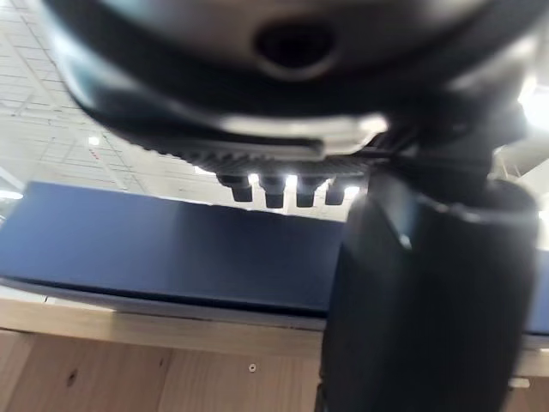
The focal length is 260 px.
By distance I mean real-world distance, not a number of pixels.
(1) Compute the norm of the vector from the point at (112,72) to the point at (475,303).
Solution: 7 cm
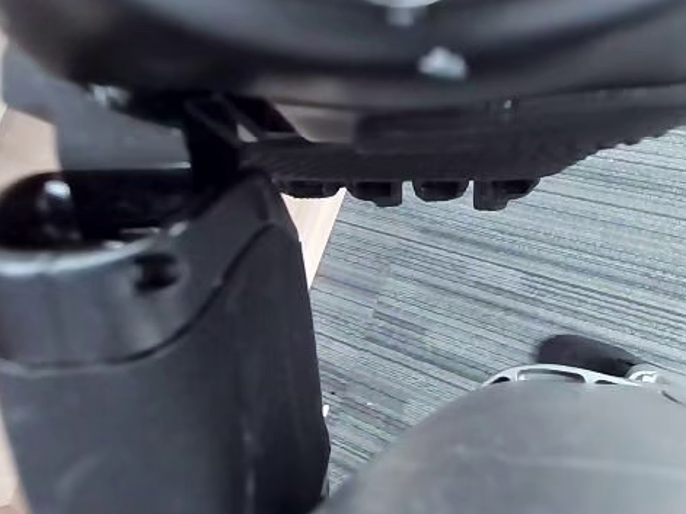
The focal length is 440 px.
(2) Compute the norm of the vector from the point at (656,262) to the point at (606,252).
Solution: 6 cm
